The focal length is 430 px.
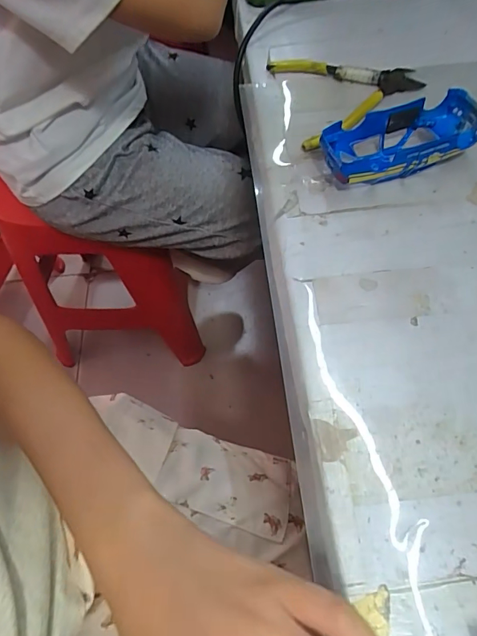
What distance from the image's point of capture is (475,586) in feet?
0.714

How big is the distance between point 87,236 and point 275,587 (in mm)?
592

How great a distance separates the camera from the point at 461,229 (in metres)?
0.329

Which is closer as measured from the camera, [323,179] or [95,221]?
[323,179]

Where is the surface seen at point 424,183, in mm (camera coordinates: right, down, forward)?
(156, -113, 352)

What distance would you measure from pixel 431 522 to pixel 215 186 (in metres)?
0.499

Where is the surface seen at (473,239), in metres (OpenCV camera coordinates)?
(0.181, -0.060, 0.324)

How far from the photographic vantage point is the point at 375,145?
1.229 feet

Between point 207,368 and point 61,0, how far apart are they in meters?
0.822

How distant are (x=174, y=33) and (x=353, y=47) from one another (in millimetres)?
210

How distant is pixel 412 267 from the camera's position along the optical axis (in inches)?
12.37

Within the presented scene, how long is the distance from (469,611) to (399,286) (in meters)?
0.190

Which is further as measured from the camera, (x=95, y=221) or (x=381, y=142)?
(x=95, y=221)

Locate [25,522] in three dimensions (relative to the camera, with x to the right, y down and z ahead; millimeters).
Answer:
(-167, 160, 351)

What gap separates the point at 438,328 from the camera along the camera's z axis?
289 mm

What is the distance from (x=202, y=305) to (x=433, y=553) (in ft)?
3.276

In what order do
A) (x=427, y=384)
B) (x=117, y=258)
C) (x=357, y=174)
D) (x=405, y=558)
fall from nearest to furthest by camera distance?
(x=405, y=558) < (x=427, y=384) < (x=357, y=174) < (x=117, y=258)

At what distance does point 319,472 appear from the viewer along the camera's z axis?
0.251 meters

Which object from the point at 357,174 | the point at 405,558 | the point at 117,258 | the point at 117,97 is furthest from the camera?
the point at 117,258

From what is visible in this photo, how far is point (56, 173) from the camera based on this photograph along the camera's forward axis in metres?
0.591

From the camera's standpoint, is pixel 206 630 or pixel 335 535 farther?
pixel 335 535

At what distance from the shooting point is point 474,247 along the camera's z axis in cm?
31.9

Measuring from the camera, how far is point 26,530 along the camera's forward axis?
348 mm
